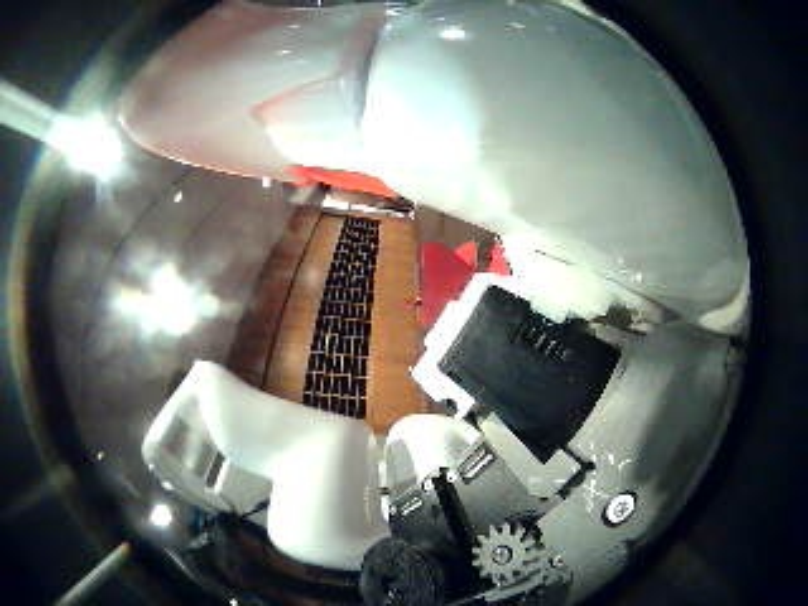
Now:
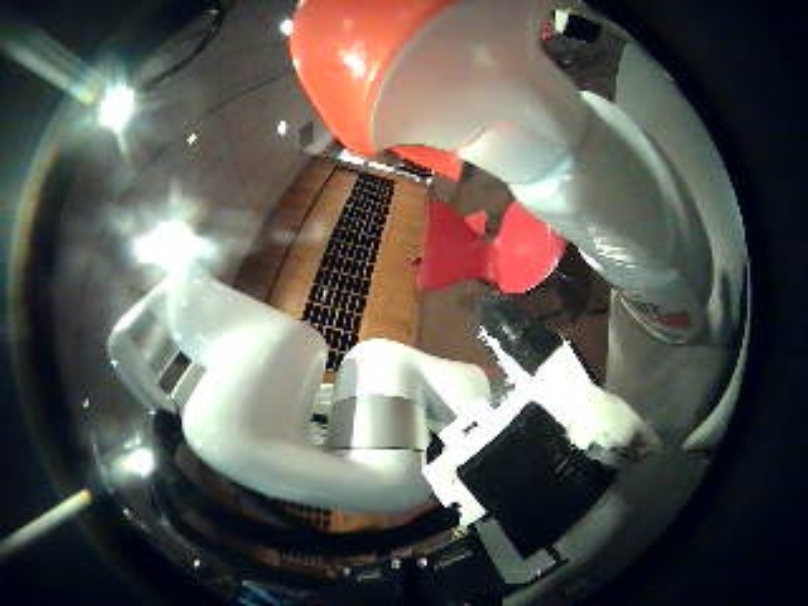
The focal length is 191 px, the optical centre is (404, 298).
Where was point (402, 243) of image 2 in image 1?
[396, 281]
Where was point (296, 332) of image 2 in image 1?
[354, 434]
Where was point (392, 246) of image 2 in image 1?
[387, 285]
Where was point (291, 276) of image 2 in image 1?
[291, 327]
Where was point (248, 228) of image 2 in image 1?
[244, 283]
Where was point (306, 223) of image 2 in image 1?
[300, 272]
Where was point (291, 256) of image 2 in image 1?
[289, 307]
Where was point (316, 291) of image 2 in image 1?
[318, 339]
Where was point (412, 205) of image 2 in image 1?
[400, 243]
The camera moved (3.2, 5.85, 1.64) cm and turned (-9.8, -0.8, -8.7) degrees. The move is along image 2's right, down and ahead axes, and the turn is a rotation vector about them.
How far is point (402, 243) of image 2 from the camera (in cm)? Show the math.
Same point in image 1: (396, 281)
Lens distortion: small
With the camera's turn undone = (396, 281) rotated by (9.8, 0.8, 8.7) degrees = (404, 247)
Parallax in y = 247 - 243 = 4 px, too small to triangulate
Depth: about 338.8 cm
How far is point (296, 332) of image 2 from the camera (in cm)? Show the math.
Same point in image 1: (354, 434)
Lens distortion: too large to triangulate
Depth: about 15.6 cm
